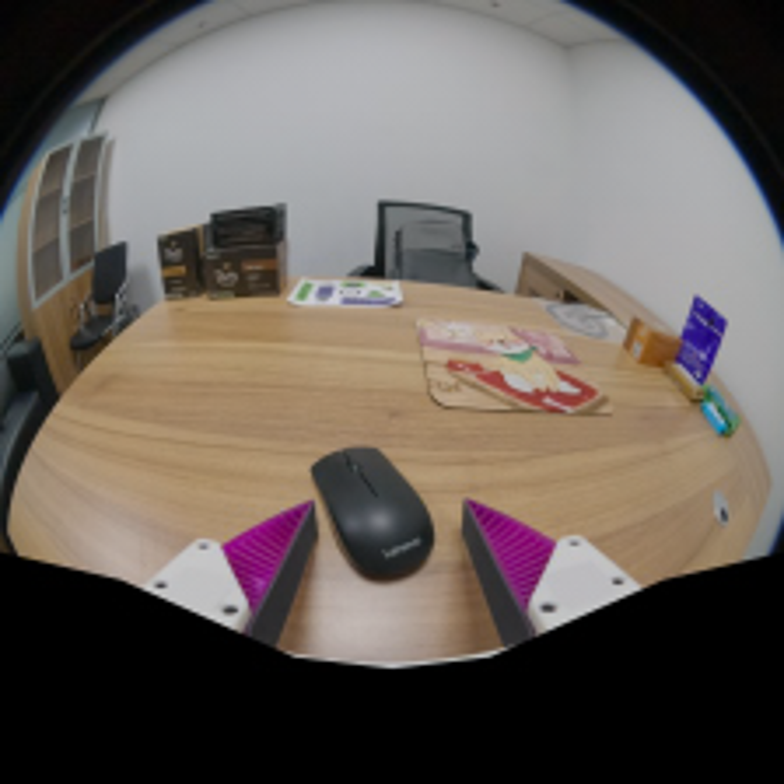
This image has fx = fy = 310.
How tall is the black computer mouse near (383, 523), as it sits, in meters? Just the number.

0.03

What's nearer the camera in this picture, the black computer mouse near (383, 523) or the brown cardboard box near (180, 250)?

black computer mouse

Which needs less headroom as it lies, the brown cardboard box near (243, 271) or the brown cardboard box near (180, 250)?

brown cardboard box near (243, 271)

